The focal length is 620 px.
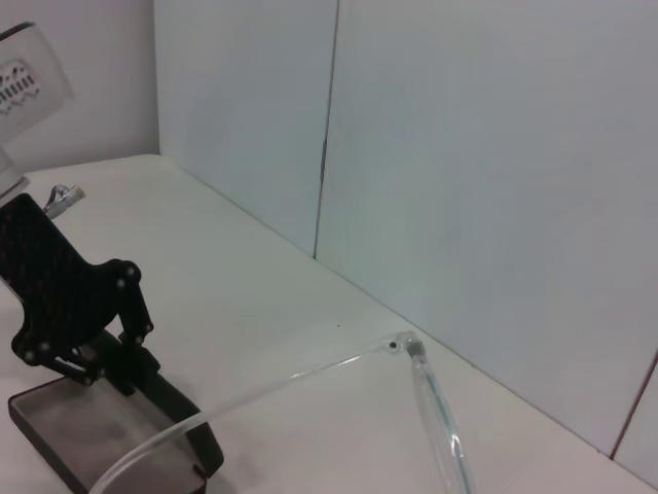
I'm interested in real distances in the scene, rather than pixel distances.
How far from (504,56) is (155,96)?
694 millimetres

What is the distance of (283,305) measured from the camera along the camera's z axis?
2.353ft

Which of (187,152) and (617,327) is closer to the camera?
(617,327)

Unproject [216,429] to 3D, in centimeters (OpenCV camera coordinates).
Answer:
(-10.3, 15.6, 54.1)

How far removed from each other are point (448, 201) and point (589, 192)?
0.481 ft

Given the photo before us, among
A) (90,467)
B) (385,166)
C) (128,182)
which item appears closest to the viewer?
(90,467)

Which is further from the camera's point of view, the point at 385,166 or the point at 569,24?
the point at 385,166

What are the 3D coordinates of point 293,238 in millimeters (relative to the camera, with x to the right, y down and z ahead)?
(-57, -14, 836)

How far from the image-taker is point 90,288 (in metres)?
0.41

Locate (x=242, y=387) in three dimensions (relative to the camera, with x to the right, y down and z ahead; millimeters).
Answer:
(-88, 131, 588)

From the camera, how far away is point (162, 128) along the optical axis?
1.04 m

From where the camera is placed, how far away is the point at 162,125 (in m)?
1.03

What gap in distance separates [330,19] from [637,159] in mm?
362

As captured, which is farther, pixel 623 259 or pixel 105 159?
pixel 105 159

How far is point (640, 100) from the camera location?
45.6 centimetres

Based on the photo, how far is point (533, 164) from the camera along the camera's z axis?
0.54 metres

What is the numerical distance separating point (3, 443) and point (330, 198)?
42.4 cm

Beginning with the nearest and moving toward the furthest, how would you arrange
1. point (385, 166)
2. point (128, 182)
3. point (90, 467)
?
point (90, 467), point (385, 166), point (128, 182)

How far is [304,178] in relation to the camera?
78.5 cm

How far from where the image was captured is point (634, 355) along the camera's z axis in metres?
0.52

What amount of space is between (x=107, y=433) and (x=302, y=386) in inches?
7.16

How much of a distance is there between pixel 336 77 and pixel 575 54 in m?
0.28

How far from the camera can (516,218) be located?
56.3 cm
